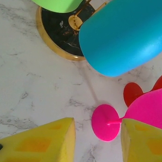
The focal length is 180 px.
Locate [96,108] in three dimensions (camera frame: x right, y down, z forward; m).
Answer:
(0.033, 0.056, 0.373)

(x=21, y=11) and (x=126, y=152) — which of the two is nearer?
(x=126, y=152)

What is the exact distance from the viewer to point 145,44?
0.534 ft

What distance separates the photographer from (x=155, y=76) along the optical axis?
0.514m

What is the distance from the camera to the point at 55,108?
0.327 meters

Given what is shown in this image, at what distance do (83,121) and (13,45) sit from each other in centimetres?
18.5

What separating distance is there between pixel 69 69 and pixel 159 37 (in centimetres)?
22.7

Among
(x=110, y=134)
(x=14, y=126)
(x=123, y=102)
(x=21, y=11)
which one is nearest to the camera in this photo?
(x=14, y=126)

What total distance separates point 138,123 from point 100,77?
0.317m

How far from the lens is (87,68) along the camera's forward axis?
38.6 centimetres

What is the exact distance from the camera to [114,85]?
1.369ft

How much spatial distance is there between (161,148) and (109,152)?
318 mm

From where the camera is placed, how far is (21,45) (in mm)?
322

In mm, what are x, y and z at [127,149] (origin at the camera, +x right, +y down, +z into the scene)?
(20, 30, 79)

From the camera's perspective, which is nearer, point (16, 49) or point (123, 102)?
point (16, 49)

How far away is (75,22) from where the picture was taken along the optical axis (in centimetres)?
37.3

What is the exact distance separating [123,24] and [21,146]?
0.134 m

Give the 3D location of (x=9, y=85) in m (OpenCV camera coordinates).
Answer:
(-0.111, 0.007, 0.296)

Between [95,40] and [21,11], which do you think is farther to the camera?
[21,11]

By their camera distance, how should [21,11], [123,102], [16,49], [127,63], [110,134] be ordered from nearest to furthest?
[127,63], [16,49], [21,11], [110,134], [123,102]

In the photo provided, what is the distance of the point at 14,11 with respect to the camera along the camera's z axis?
1.086ft

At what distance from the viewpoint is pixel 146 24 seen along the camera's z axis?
152 millimetres

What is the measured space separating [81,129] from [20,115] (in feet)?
0.373
